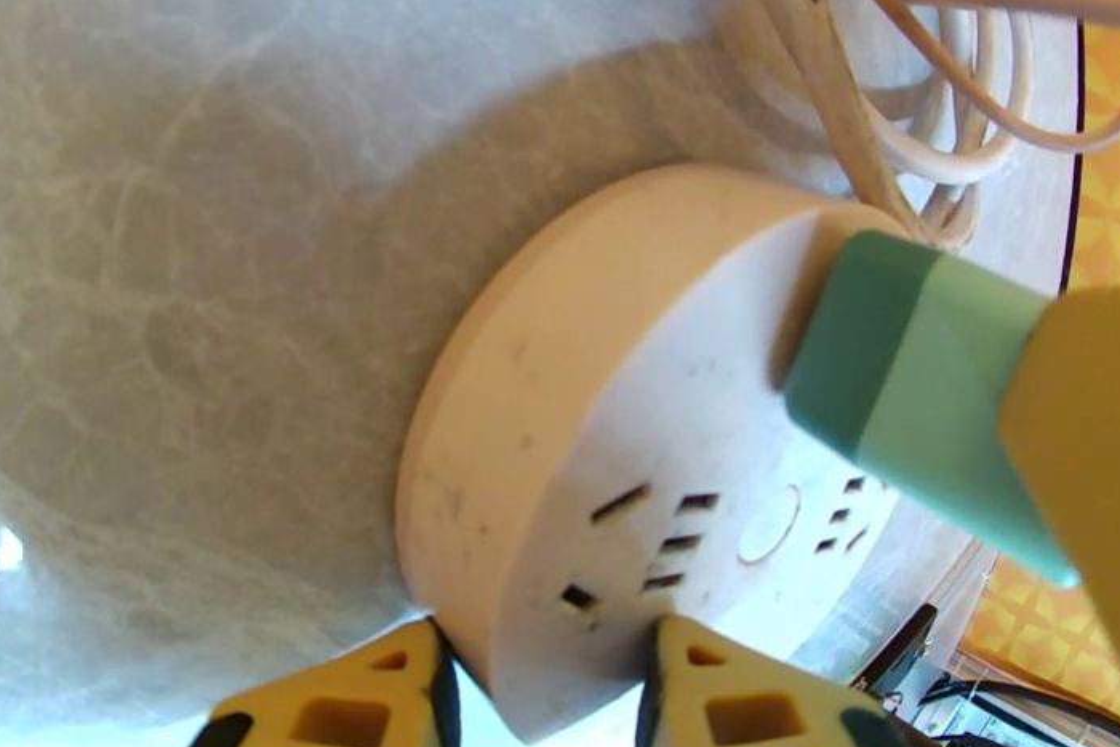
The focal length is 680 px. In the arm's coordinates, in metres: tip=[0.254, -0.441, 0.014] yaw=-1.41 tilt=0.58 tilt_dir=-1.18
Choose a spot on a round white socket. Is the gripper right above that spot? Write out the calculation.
Round white socket: at (640, 434)
Where the gripper would land: (550, 635)
Gap right in the image ≈ 0.002 m
Gap up in the image ≈ 0.040 m
Image right, in the arm's axes = (cos(yaw), sin(yaw)) = (cos(-1.41), sin(-1.41)) = (0.160, -0.987)
Image up, in the arm's axes = (-sin(yaw), cos(yaw)) = (0.987, 0.160)
Move = gap right · image right + gap up · image up = 0.002 · (0.160, -0.987) + 0.040 · (0.987, 0.160) = (0.040, 0.004) m
Target = tip + move = (0.254, -0.441) + (0.040, 0.004) = (0.294, -0.437) m
Length of the move = √(0.040² + 0.004²) = 0.040 m
Lined up (within 0.02 m)? 0.040 ≥ 0.02, so no
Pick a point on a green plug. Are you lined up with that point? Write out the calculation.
Green plug: at (912, 386)
Where the gripper would land: (550, 635)
Gap right in the image ≈ 0.025 m
Gap up in the image ≈ 0.048 m
Image right, in the arm's axes = (cos(yaw), sin(yaw)) = (cos(-1.41), sin(-1.41)) = (0.160, -0.987)
Image up, in the arm's axes = (-sin(yaw), cos(yaw)) = (0.987, 0.160)
Move = gap right · image right + gap up · image up = 0.025 · (0.160, -0.987) + 0.048 · (0.987, 0.160) = (0.051, -0.017) m
Target = tip + move = (0.254, -0.441) + (0.051, -0.017) = (0.305, -0.458) m
Length of the move = √(0.051² + (-0.017)²) = 0.054 m
Lined up (within 0.02 m)? 0.054 ≥ 0.02, so no
